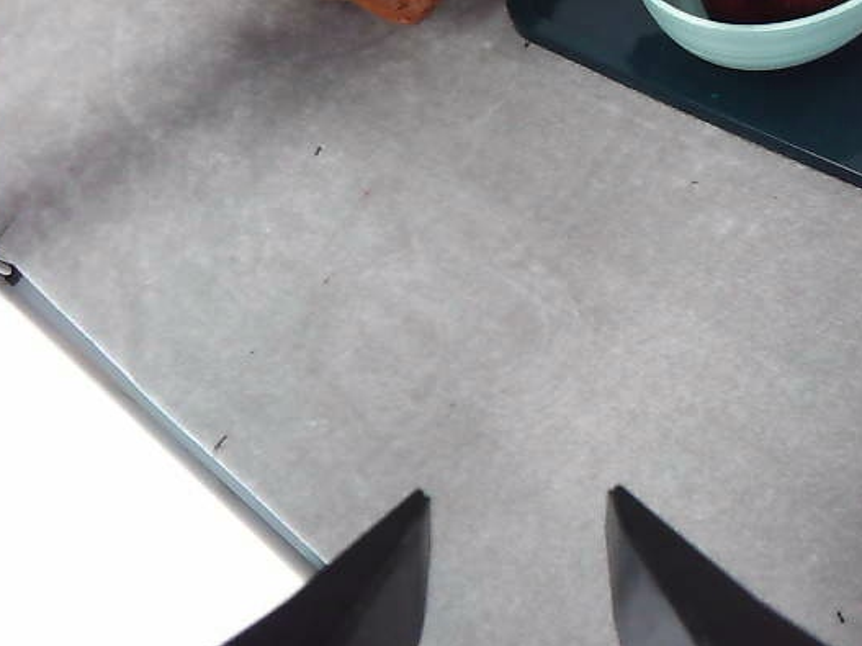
Q1. What's the approach-axis offset to the teal bowl at x=776, y=44 from the fingertips?
A1. 18.7 cm

Q2. Say whether the teal bowl at x=776, y=44 is left of the gripper. True or false?
A2. false

Q3. Up or down from the gripper's aim in the wrist cam: how far to the teal bowl at x=776, y=44?
A3. up: 7.4 cm

